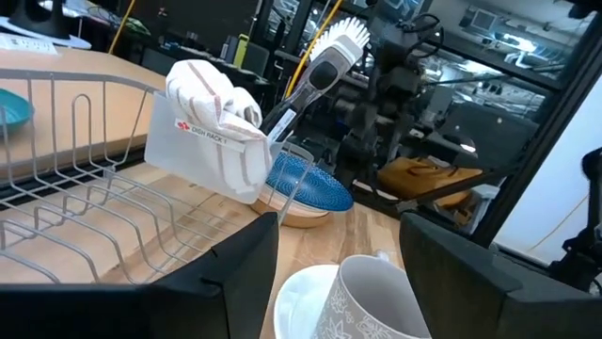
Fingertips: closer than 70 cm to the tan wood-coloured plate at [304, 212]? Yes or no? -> Yes.
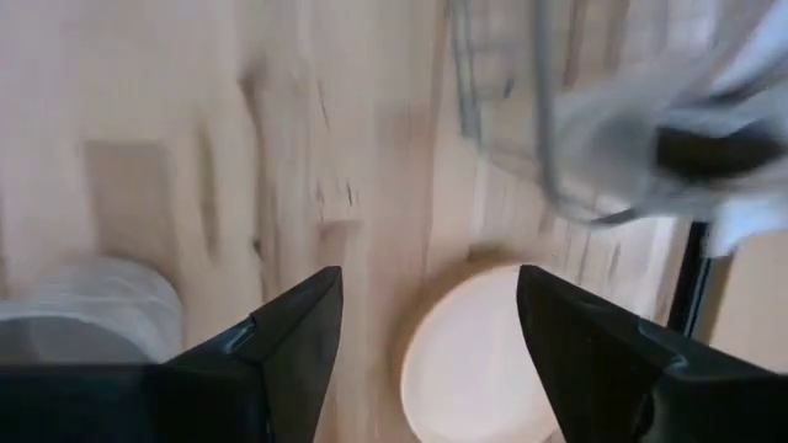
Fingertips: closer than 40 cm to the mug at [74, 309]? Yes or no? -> Yes.
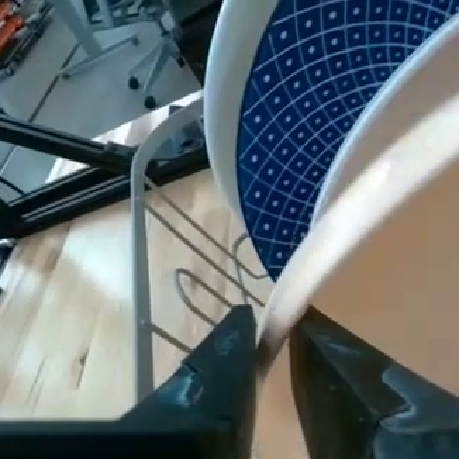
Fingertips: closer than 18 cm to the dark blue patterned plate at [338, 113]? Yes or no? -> Yes.
